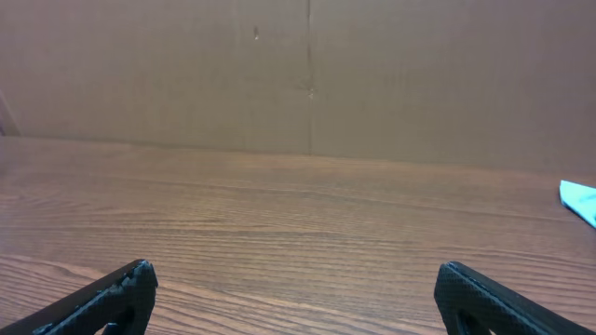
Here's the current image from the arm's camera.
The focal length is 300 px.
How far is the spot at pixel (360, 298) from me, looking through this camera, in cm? 31.1
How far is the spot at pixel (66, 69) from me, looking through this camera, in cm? 69.3
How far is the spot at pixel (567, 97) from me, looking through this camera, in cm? 50.2
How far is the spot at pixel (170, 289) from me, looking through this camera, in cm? 32.5
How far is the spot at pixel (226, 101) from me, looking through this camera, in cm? 64.0
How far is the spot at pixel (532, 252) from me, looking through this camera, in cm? 36.6
